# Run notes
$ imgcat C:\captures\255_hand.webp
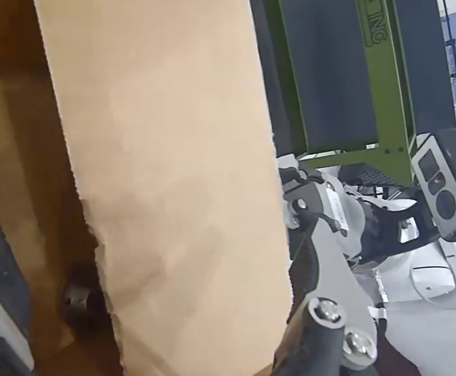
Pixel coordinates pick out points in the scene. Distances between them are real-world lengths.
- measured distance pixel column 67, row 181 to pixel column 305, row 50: 44 in
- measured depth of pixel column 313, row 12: 45 in
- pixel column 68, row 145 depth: 5 in
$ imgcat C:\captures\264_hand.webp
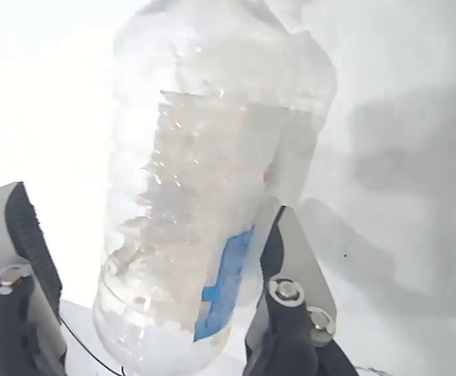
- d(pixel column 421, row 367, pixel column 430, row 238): 2 in
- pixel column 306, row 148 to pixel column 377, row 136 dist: 1 in
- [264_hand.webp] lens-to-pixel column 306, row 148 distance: 6 in
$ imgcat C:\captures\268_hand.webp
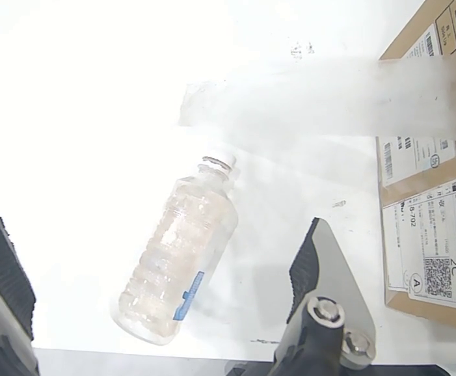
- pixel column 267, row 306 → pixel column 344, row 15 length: 12 in
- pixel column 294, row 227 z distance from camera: 13 in
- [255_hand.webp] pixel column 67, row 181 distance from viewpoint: 9 in
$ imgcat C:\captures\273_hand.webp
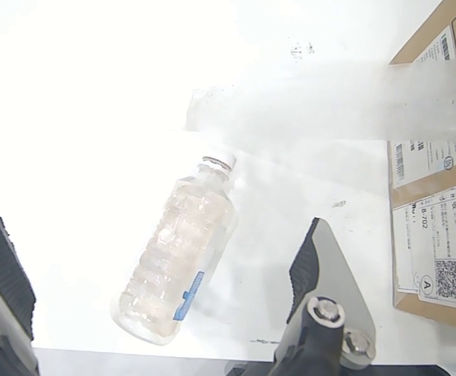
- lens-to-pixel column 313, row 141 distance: 14 in
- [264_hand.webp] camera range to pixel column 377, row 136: 5 in
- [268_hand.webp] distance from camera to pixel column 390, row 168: 12 in
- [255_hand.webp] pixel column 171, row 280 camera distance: 6 in
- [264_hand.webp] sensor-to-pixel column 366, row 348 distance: 6 in
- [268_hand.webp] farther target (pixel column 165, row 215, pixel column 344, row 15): pixel column 344, row 15
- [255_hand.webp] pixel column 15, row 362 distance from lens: 2 in
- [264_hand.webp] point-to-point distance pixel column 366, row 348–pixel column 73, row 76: 9 in
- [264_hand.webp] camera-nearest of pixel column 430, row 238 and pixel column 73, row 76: pixel column 430, row 238
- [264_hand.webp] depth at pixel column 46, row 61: 8 in
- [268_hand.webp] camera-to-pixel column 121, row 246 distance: 12 in
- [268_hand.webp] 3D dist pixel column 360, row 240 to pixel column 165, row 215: 7 in
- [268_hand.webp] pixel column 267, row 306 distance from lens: 12 in
